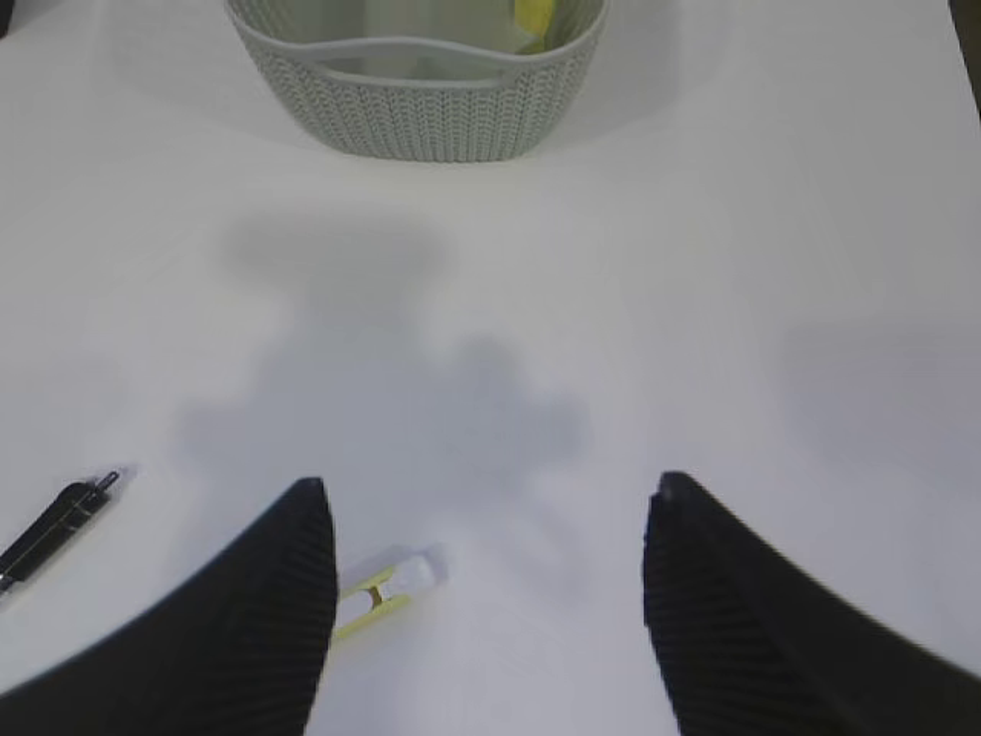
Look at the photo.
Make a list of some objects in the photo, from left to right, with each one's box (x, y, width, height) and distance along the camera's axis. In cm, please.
1. black pen: [0, 471, 121, 127]; 29.8 cm
2. gray basket: [225, 0, 382, 163]; 29.4 cm
3. yellow object: [334, 566, 77, 73]; 28.6 cm

